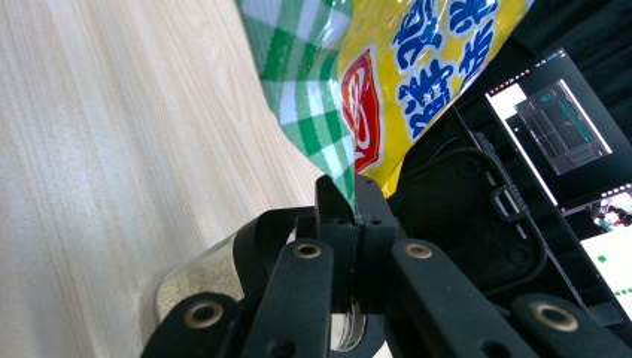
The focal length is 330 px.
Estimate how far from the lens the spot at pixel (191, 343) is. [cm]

Approximately 5 cm.

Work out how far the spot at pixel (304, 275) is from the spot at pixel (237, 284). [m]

Approximately 0.07 m.

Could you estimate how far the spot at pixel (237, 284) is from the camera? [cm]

Approximately 13 cm.

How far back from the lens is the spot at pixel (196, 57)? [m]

Approximately 0.29 m.

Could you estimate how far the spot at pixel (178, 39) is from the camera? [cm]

Approximately 28 cm.

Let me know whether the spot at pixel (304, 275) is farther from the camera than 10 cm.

No.

